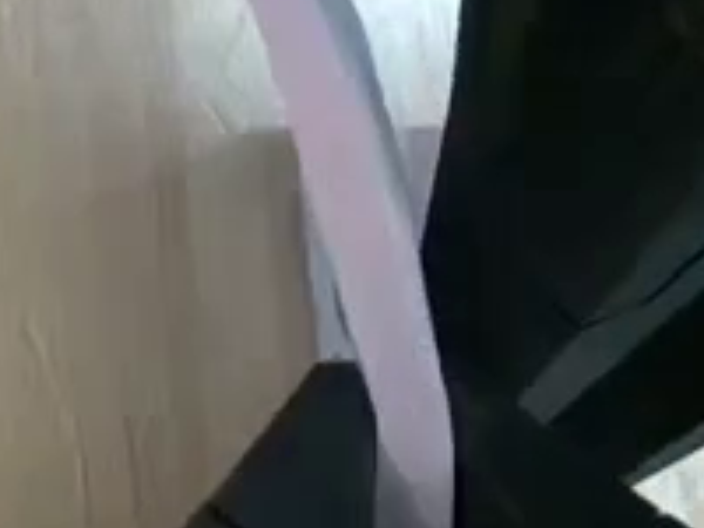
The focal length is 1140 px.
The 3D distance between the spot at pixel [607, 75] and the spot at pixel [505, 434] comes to 4.8 cm.
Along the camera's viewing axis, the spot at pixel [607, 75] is 12.1 cm out.
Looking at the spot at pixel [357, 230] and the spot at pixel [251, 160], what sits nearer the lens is the spot at pixel [357, 230].
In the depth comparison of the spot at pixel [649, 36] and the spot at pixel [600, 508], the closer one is the spot at pixel [600, 508].
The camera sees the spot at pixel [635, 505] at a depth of 7.6 cm.
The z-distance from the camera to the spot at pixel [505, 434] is 8.9 cm.
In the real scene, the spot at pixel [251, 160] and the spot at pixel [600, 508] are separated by 8.2 cm, point to point.
